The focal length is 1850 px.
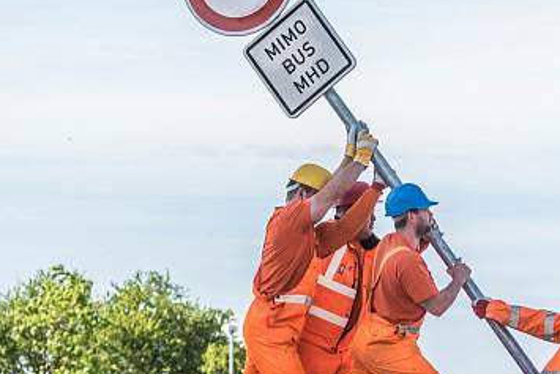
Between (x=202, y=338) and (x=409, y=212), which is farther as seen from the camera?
(x=202, y=338)

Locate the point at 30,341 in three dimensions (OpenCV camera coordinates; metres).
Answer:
(-9.09, 5.65, 68.24)

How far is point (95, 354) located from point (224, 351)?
4995 millimetres

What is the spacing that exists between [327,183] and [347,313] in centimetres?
107

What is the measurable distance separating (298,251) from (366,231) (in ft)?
3.40

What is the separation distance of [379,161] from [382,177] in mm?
98

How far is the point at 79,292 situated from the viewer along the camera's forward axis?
69.8 m

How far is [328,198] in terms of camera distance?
10044mm

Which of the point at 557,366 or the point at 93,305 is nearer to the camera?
the point at 557,366

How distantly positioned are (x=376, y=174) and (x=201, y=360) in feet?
196

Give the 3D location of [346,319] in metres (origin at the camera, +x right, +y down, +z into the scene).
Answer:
(0.39, 0.78, 10.91)

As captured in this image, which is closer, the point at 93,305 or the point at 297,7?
the point at 297,7

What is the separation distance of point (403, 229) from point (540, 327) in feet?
3.31

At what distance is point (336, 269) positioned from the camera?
1094 cm

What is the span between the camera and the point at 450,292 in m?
10.5

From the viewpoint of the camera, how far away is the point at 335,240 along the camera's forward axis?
10.8 metres

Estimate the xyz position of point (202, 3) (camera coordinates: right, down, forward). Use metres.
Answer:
(-0.45, -1.07, 10.85)

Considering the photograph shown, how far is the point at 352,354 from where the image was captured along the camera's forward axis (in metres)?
10.7

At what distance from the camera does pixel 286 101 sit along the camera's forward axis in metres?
10.9

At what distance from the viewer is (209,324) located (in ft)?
234

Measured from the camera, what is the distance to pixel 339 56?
1086cm
